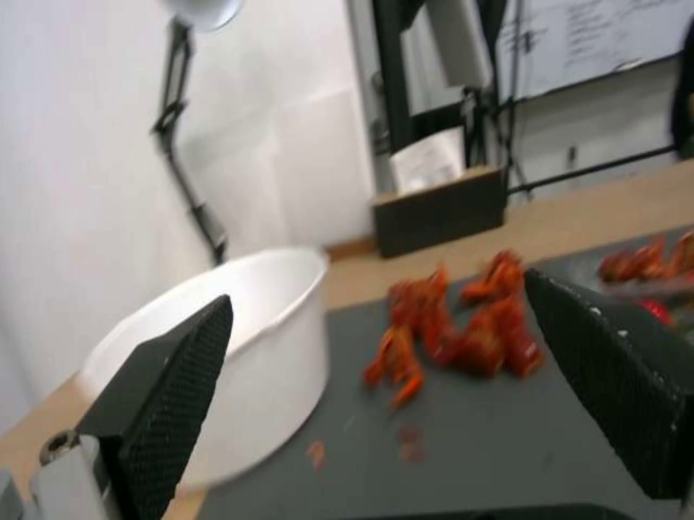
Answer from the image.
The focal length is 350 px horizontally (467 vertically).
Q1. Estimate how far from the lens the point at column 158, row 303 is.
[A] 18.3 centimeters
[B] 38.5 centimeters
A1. [B] 38.5 centimeters

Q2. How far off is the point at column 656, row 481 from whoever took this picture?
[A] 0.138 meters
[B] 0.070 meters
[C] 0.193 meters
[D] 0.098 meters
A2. [B] 0.070 meters

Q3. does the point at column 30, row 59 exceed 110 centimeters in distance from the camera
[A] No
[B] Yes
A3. [A] No

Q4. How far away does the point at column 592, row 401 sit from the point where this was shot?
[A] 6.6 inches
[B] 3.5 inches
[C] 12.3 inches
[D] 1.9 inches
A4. [B] 3.5 inches

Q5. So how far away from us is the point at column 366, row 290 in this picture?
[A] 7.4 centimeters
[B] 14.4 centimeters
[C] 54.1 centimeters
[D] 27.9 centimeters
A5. [C] 54.1 centimeters

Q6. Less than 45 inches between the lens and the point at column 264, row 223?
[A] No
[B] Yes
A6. [B] Yes

